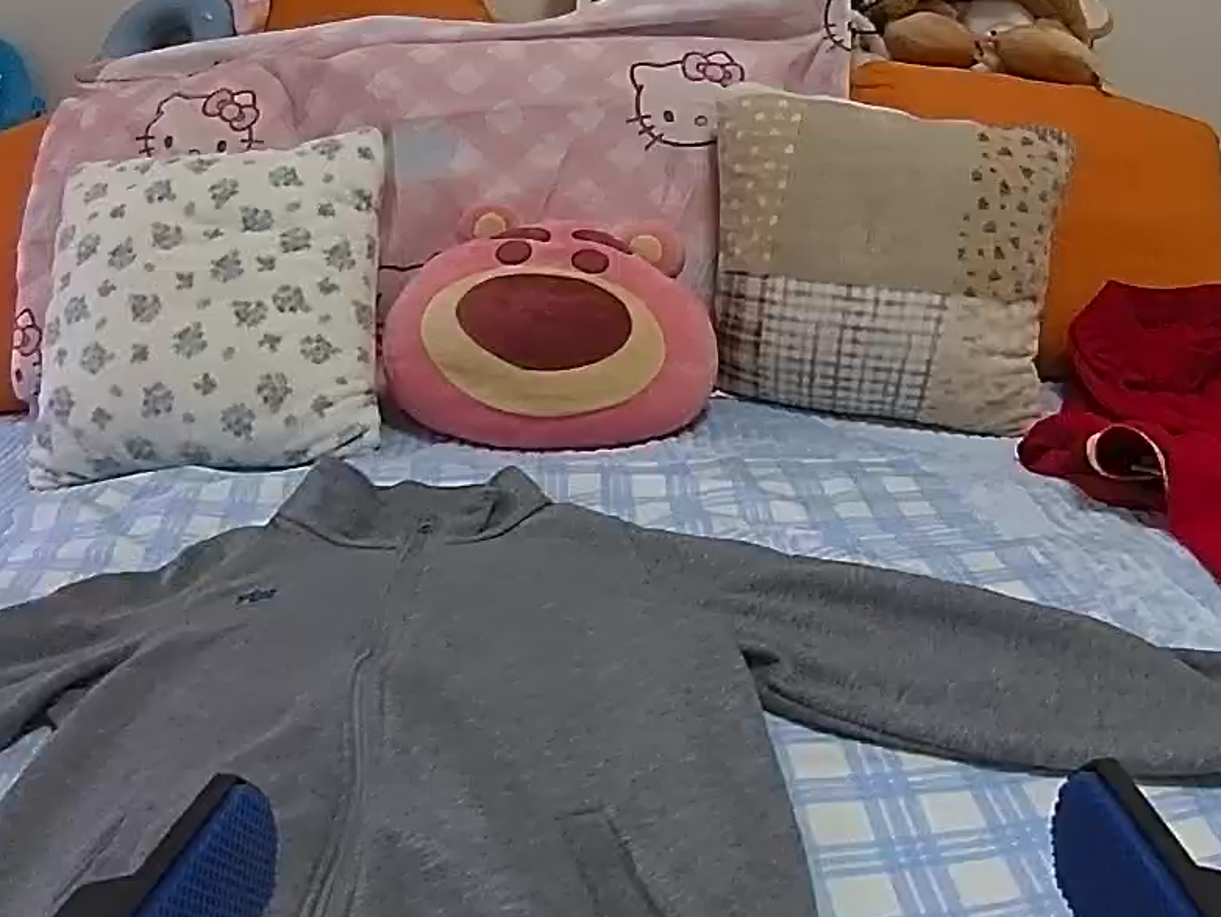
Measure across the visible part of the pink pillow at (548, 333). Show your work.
Actual size ≈ 34.8 cm
Edges: (389, 318), (717, 349)
Size in the image = √((717 − 389)² + (349 − 318)²) = 329 px
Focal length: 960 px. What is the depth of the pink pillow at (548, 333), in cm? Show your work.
Distance = focal length × actual size / size in the image = 960 × 34.8 / 329 = 101.5 cm
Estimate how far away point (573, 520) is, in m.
0.724
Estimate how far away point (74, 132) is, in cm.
102.2
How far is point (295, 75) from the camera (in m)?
1.067
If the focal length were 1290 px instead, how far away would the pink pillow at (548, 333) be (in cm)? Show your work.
Distance = focal length × actual size / size in the image = 1290 × 34.8 / 329 = 136.4 cm
